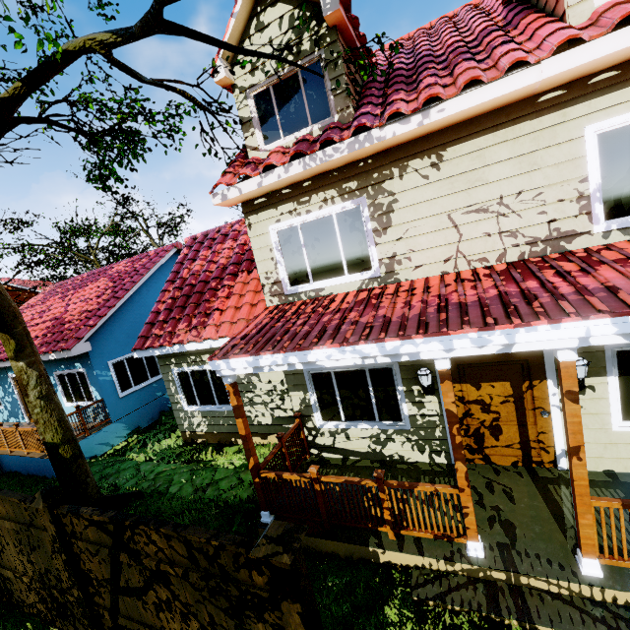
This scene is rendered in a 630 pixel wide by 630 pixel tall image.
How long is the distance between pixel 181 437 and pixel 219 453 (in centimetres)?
252

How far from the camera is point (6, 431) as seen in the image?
1031cm

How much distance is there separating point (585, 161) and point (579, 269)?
61.6 inches

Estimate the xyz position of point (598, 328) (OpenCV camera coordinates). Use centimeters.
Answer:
(264, 12, 294)

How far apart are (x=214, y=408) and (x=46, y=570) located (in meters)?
4.98

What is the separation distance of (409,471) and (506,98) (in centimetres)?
614

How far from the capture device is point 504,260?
191 inches

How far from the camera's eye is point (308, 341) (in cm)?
444

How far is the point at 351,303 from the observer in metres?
5.25

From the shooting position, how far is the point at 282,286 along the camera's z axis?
6.46 meters

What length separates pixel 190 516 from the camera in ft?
21.8

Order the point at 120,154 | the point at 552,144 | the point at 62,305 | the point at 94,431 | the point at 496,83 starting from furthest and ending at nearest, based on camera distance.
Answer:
the point at 62,305 → the point at 94,431 → the point at 120,154 → the point at 552,144 → the point at 496,83

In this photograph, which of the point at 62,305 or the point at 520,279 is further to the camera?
the point at 62,305

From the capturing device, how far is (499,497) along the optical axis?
493cm

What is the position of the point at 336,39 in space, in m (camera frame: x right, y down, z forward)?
(0.34, -4.42, 5.06)

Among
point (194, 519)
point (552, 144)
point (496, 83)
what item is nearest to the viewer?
point (496, 83)

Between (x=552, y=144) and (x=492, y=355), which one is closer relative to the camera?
(x=552, y=144)

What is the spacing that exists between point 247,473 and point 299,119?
774 centimetres

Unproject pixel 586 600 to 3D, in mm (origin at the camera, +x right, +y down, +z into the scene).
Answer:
(3064, 3231, 3559)

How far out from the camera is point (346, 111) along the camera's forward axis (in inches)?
206

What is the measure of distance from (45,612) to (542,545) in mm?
7343

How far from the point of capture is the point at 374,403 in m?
6.28
